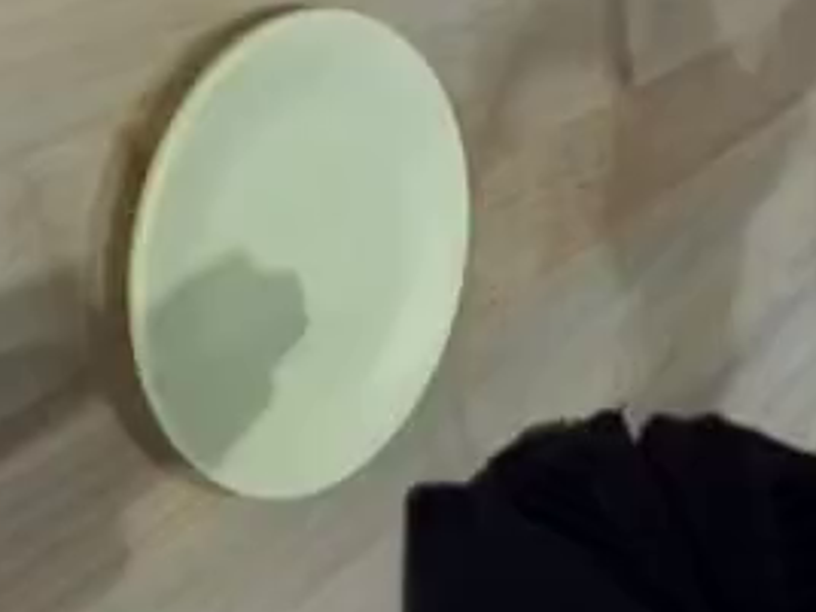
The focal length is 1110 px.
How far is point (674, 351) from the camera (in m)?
0.458
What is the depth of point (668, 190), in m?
0.421
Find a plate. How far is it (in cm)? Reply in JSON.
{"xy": [306, 196], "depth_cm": 26.0}
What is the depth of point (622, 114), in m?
0.380
